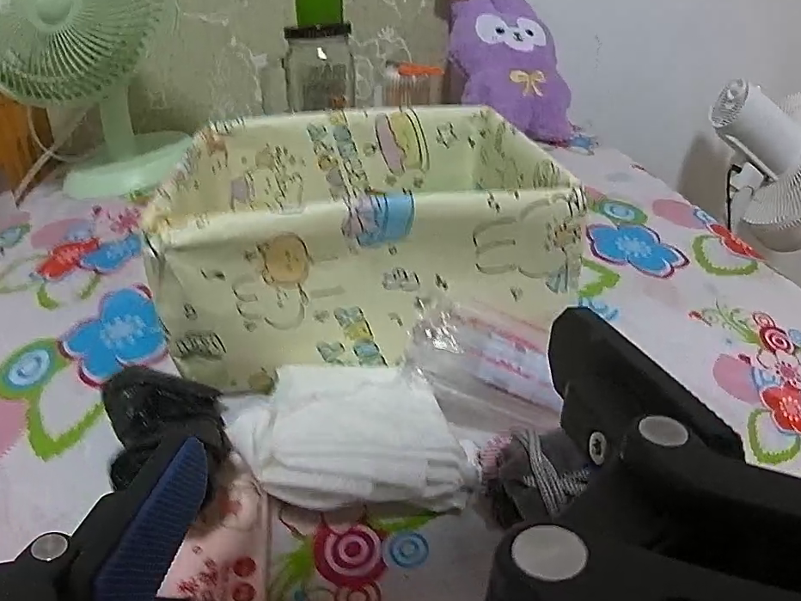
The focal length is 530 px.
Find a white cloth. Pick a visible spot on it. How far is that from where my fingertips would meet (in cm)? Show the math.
Where the fingertips would meet: at (393, 431), depth ≈ 13.1 cm
White cloth: at (333, 439), depth ≈ 16.1 cm
Forward = object depth - fingertip depth = 16.1 - 13.1 = 3.0 cm
Right of the fingertips ≈ -1.9 cm
Down from the fingertips ≈ 1.1 cm
Distance = sqrt(forward^2 + right^2 + down^2) = sqrt(3.0^2 + (-1.9)^2 + 1.1^2) = 3.7 cm
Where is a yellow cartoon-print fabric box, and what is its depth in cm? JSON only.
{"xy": [300, 238], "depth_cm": 20.5}
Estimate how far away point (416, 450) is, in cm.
16.6
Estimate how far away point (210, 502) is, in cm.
19.0
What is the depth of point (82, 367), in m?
0.270
